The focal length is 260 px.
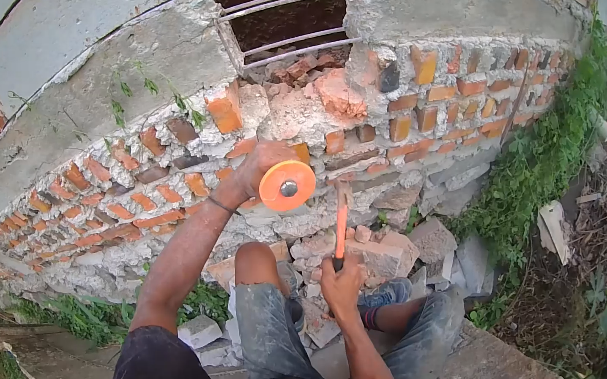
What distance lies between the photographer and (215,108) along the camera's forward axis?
1.373ft

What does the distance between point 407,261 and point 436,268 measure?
331 millimetres

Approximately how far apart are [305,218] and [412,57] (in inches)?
24.28

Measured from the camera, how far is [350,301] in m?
0.417

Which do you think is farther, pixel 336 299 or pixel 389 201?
pixel 389 201

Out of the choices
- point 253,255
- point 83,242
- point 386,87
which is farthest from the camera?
point 83,242

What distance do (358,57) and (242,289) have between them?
1.768ft

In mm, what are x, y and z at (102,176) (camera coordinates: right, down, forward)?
(-460, -30, 465)

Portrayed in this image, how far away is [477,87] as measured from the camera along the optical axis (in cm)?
51.7

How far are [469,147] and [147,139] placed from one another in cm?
98.8

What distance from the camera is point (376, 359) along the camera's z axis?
0.380 meters

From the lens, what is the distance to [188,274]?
34.6cm

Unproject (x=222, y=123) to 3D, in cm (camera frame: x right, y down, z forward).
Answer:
(-14.7, -12.2, 45.0)

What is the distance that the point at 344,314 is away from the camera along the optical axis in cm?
40.8

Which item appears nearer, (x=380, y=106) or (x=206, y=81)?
(x=206, y=81)

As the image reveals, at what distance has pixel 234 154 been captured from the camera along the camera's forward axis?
517 millimetres

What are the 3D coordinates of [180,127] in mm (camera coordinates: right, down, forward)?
(-227, -115, 436)

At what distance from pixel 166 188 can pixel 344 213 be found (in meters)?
0.420

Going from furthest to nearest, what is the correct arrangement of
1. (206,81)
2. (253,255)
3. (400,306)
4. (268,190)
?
(400,306) → (253,255) → (206,81) → (268,190)

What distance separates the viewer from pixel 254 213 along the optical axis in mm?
796

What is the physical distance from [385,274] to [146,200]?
0.844 m

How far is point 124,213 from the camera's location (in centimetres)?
58.8

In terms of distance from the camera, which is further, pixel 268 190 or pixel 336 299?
pixel 336 299
